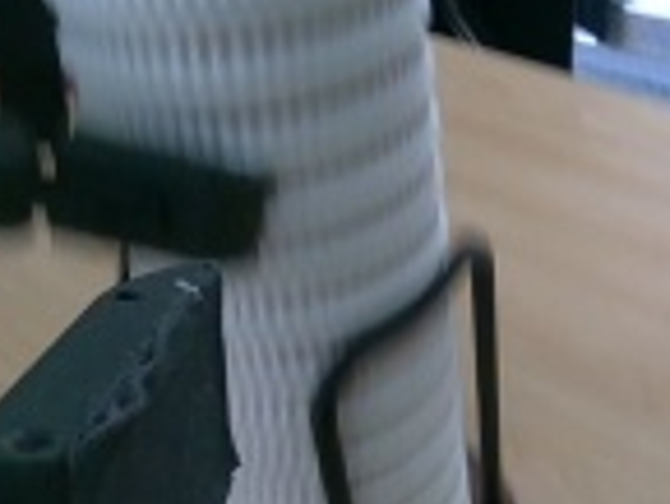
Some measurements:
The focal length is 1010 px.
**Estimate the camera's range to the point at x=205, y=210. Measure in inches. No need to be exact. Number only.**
7

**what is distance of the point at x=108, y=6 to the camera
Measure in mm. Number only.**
190

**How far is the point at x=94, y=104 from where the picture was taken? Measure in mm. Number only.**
205

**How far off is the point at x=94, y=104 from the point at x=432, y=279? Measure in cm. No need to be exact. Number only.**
8

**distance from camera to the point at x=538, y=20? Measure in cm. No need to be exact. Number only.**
160

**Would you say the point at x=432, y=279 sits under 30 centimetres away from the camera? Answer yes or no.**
Yes

